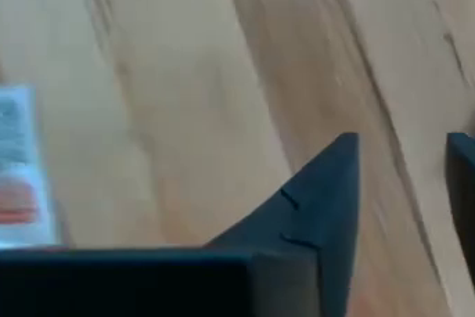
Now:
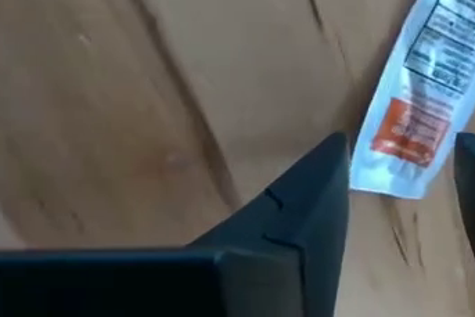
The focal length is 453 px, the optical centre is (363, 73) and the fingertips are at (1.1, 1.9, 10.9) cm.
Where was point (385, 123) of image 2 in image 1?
out of view
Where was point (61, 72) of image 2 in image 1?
[326, 95]
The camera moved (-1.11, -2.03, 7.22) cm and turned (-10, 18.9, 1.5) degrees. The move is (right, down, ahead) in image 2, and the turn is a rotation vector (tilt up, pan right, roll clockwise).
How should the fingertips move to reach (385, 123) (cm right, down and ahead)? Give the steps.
Match in image 1: out of view, so can't triangulate
Depth ~ 12.0 cm
Right of the camera = (x - centre x) * depth / focal length = (385 - 363) * 12.0 / 453 = 0.6 cm
Down from the camera = (y - centre y) * depth / focal length = (123 - 73) * 12.0 / 453 = 1.3 cm
Offset = (right, down, depth) - fingertips = (0.6, 1.3, 12.0) - (1.1, 1.9, 10.9) = (-0.5, -0.6, 1.1) cm
Between the fingers? maybe
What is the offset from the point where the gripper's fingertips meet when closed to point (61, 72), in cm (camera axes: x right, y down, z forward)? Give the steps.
Match in image 1: (326, 95)
Lens distortion: small
With the camera's turn undone = (326, 95) rotated by (10, -18.9, -1.5) degrees = (164, 16)
Shift in x = 164 - 61 = 103 px
Pixels from centre = 164 - 363 = -199 px
Depth = (focal length * move right - pixels from centre * move ahead) / shift = (453 * (-1.11) - (-199) * 7.22) / 103 = (-502.83 - (-1436.78)) / 103 = 933.95 / 103 = 9.1 cm
Right of the camera = (x - centre x) * depth / focal length = (61 - 363) * 9.1 / 453 = -6.1 cm
Down from the camera = (y - centre y) * depth / focal length = (72 - 73) * 9.1 / 453 = 0.0 cm
Offset = (right, down, depth) - fingertips = (-6.1, 0.0, 9.1) - (1.1, 1.9, 10.9) = (-7.2, -1.9, -1.8) cm
Between the fingers? no
